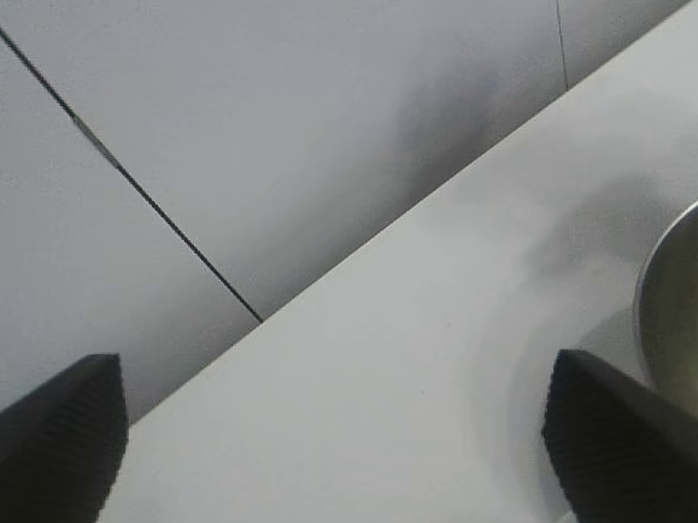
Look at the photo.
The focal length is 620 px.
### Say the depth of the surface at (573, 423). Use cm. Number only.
11.3

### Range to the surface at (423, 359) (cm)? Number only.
45.2

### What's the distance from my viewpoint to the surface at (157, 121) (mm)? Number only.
437

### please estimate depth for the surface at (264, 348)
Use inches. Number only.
19.9

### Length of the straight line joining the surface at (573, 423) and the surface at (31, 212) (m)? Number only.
0.410

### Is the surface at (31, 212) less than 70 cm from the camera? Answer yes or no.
yes

